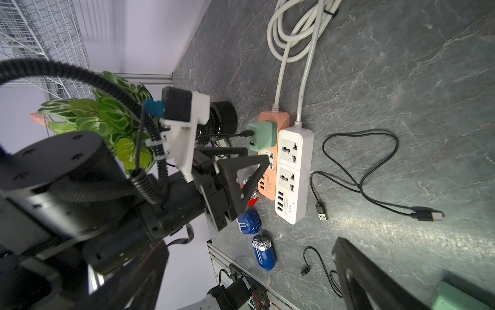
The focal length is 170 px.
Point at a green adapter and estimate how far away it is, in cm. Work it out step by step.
Location: (263, 139)
Endpoints: (261, 121), (264, 149)
Size in pixels = √((264 - 261)² + (149 - 121)²) = 28 px
Physical size ≈ 4.4 cm
Depth = focal length × physical size / size in pixels = 170 × 4.4 / 28 = 26.7 cm
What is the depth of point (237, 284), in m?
0.550
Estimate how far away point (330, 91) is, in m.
0.245
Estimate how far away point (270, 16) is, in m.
0.297
